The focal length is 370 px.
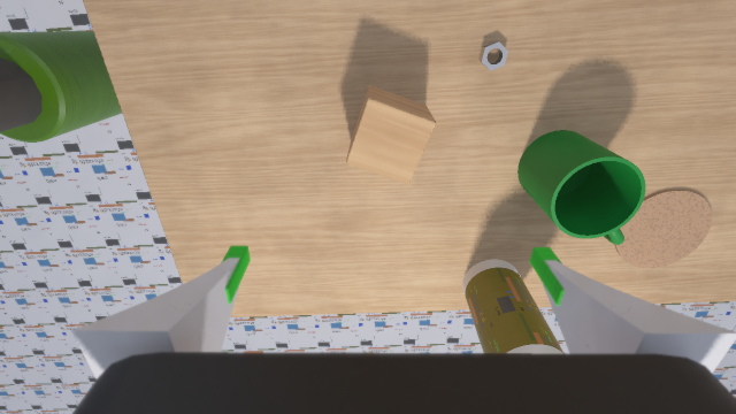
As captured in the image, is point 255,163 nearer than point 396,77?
No

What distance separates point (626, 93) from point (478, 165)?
136 millimetres

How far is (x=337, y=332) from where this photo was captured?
1.33 metres

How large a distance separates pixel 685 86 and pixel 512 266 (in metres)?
0.22

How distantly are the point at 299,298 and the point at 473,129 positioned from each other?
0.27m

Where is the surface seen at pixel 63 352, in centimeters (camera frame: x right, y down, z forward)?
(-115.7, 55.4, 140.8)

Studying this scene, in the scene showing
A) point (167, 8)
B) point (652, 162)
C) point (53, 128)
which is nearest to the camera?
point (167, 8)

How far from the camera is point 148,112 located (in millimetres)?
338

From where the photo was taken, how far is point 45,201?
1.12 m

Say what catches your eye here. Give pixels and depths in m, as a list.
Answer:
- nut (498,61): 0.307 m
- mug (587,191): 0.344 m
- block (390,135): 0.278 m
- bottle (506,311): 0.332 m
- coaster (665,229): 0.376 m

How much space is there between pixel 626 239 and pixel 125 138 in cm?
116.1

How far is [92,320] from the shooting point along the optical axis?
133.2 centimetres

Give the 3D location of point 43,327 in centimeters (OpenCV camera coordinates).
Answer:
(-118.7, 43.9, 135.2)

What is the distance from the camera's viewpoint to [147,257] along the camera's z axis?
47.39 inches

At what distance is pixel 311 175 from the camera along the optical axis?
36.2 cm

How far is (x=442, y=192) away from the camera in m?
0.37

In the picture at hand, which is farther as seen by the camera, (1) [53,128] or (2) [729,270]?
(2) [729,270]

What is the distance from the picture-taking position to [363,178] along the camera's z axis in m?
0.36
